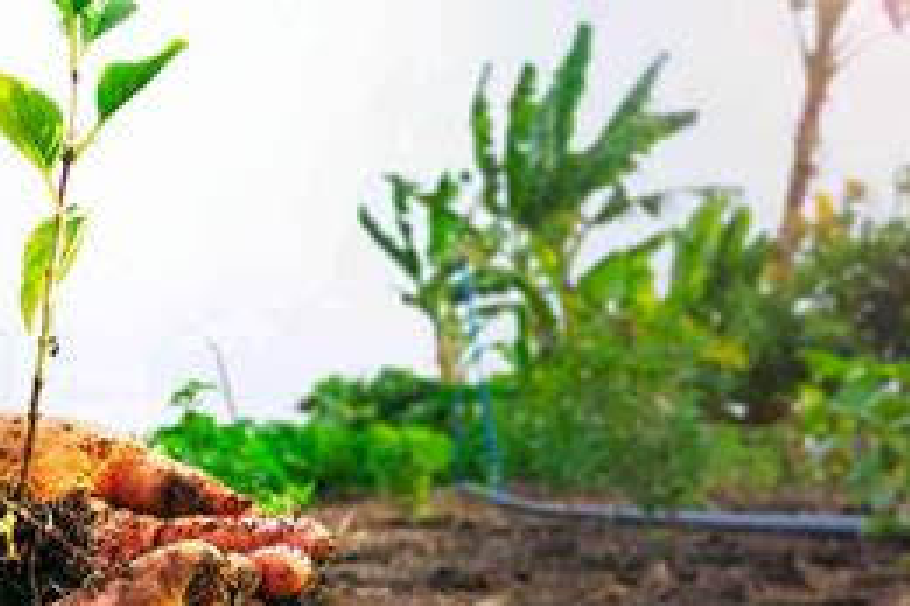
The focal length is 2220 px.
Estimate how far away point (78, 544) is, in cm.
63.7
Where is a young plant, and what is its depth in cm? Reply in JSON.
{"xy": [36, 113], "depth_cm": 60.6}
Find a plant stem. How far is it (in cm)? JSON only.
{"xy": [54, 253], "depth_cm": 62.3}
